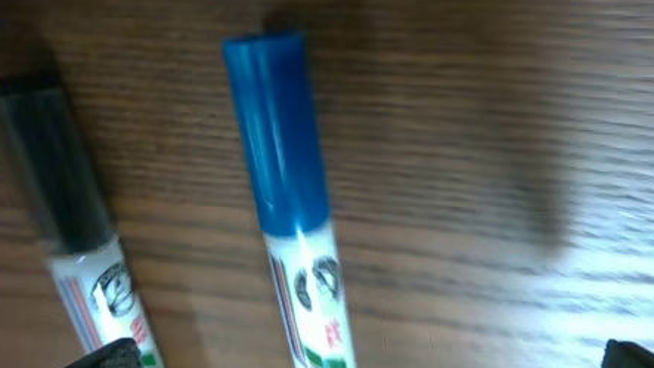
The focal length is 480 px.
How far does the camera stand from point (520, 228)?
103 millimetres

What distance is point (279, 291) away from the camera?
107 mm

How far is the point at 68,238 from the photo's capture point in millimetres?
110

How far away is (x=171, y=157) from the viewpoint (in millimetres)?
112

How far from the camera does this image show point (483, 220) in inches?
4.11

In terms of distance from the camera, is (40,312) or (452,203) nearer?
(452,203)

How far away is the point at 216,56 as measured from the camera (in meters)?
0.100

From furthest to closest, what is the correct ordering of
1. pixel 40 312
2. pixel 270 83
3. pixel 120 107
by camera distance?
pixel 40 312 > pixel 120 107 > pixel 270 83

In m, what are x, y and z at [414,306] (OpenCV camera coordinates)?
(0.022, 0.031, 0.118)

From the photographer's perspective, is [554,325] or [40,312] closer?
[554,325]

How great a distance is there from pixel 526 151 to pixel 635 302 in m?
0.048

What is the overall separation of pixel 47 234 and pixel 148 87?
3.8cm

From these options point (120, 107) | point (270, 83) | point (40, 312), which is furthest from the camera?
point (40, 312)

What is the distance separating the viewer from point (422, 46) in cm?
9.0

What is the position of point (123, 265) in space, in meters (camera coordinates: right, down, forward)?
(-0.049, 0.020, 0.123)

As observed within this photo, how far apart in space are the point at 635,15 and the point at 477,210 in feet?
0.158

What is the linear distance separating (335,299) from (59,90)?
0.241 ft

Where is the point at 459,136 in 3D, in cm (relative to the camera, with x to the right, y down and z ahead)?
(2.8, -1.0, 9.7)

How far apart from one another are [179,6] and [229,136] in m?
0.028

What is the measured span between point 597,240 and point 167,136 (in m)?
0.098

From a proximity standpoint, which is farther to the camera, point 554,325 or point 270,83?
point 554,325

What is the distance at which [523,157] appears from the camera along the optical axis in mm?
96

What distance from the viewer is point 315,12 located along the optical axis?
92mm
